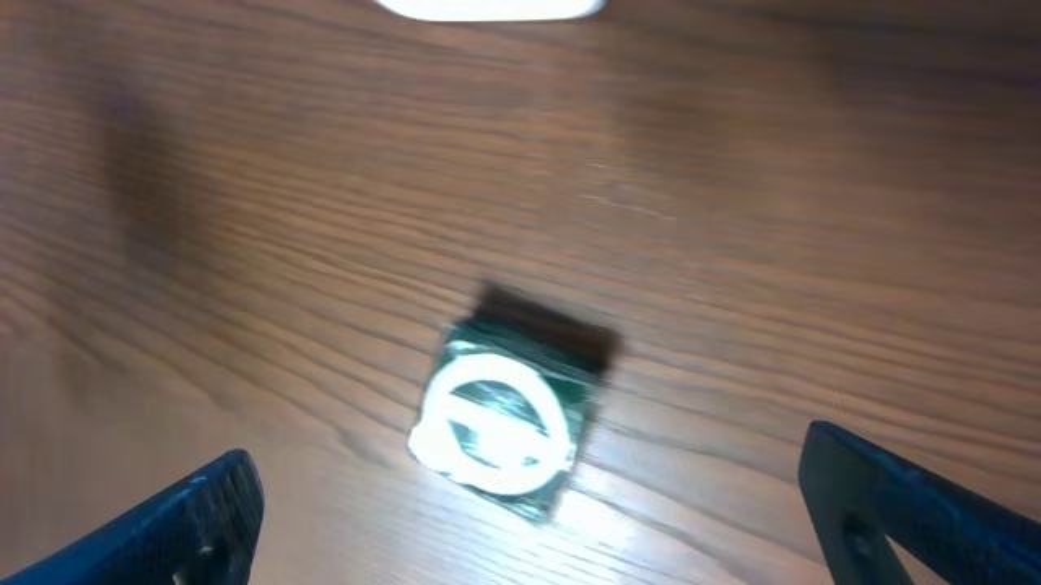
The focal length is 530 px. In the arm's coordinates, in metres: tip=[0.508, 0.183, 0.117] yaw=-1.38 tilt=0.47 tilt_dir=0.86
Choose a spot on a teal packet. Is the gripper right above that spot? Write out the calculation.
Teal packet: pixel (514, 379)
Spot straight below the gripper: (610, 358)
Error right in the image ≈ -0.034 m
Error up in the image ≈ -0.006 m
Image right, in the arm's axes = (cos(yaw), sin(yaw)) = (cos(-1.38), sin(-1.38)) = (0.190, -0.982)
Image up, in the arm's axes = (-sin(yaw), cos(yaw)) = (0.982, 0.190)
Move = error right × image right + error up × image up = -0.034 × (0.190, -0.982) + (-0.006) × (0.982, 0.190) = (-0.012, 0.032) m
New position = tip + move = (0.508, 0.183) + (-0.012, 0.032) = (0.496, 0.215) m
Length of the move = √((-0.012)² + 0.032²) = 0.034 m
Lined up (within 0.02 m)? 0.034 ≥ 0.02, so no
